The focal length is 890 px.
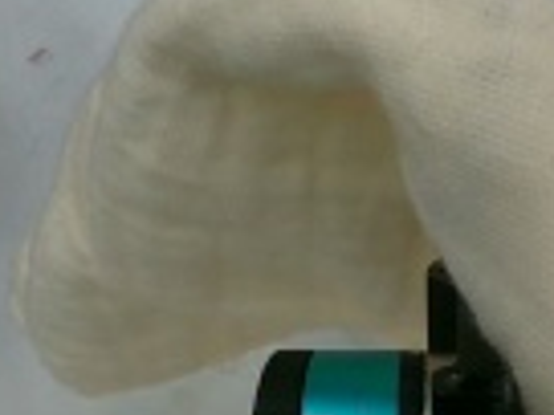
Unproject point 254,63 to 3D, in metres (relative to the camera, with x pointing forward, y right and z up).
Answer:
(0.099, -0.002, 0.015)

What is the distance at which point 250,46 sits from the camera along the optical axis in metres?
0.097

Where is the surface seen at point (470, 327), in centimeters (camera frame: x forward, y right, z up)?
(8.6, 1.9, -1.2)

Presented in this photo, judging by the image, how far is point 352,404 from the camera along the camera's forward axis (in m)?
0.083

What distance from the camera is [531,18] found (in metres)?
0.080

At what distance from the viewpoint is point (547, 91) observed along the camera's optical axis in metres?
0.078

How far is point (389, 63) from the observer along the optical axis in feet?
0.276

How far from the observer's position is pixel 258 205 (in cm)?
13.3

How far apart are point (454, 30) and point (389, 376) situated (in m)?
0.033

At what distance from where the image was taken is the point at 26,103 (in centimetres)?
38.4

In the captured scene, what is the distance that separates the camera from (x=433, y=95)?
0.081 metres

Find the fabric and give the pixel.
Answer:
(413, 201)
